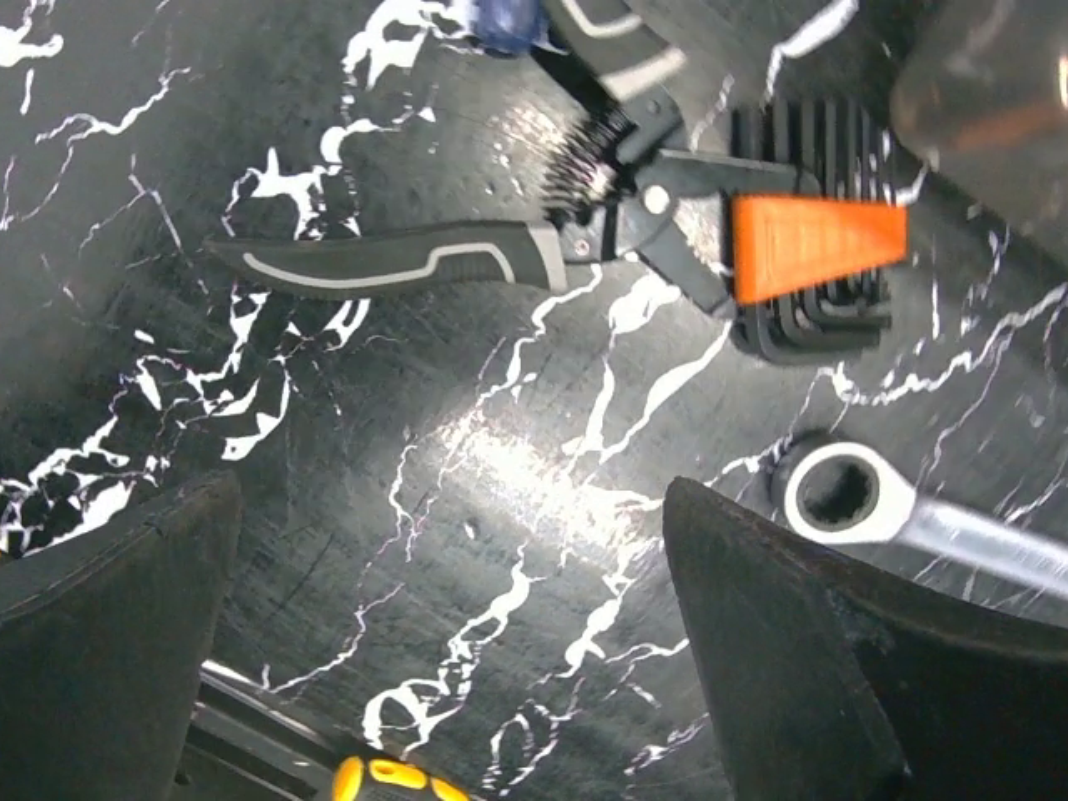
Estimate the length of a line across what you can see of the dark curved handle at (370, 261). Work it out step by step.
Physical size ≈ 9.4 cm
Edge pixels: (233, 267), (562, 254)
Size in the image = √((562 − 233)² + (267 − 254)²) = 329 px
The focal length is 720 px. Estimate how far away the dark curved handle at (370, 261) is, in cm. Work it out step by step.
Depth = focal length × physical size / size in the image = 720 × 9.4 / 329 = 20.6 cm
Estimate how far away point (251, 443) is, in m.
0.233
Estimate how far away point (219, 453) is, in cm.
23.3
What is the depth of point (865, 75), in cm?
20.9
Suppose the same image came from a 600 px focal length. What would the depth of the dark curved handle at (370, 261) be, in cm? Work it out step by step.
Depth = focal length × physical size / size in the image = 600 × 9.4 / 329 = 17.1 cm
